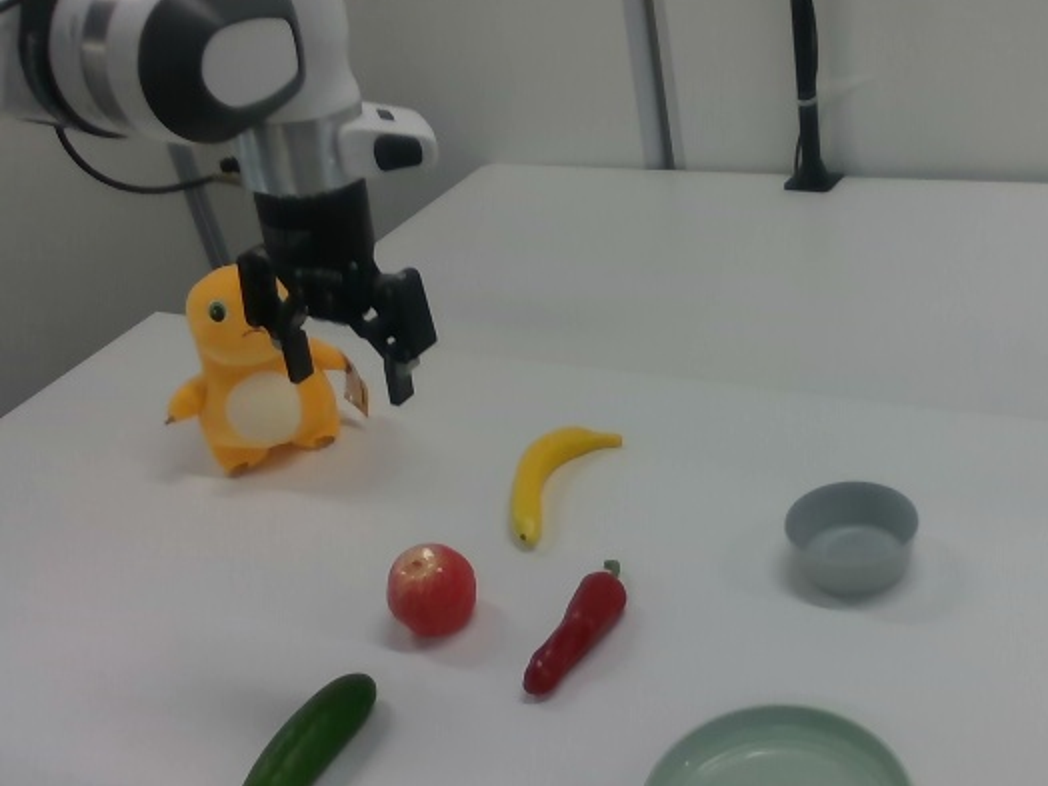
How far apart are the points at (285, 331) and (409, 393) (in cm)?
10.5
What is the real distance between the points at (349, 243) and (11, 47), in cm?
22.8
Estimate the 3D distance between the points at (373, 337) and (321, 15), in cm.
22.2
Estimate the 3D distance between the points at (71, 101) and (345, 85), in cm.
16.5
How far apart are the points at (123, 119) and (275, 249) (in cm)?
15.1
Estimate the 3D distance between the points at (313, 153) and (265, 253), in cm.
13.6
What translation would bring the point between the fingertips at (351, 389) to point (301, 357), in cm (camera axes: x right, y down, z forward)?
-4.0, -2.5, 0.7
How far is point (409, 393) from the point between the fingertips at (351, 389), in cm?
5.7
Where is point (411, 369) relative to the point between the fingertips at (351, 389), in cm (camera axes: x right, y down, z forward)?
5.2, -1.3, -3.3
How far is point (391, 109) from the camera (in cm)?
84.3
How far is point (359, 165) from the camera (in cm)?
80.2
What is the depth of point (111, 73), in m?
0.67
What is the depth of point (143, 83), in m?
0.67
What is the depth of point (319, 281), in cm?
86.1
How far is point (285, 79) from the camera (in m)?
0.72
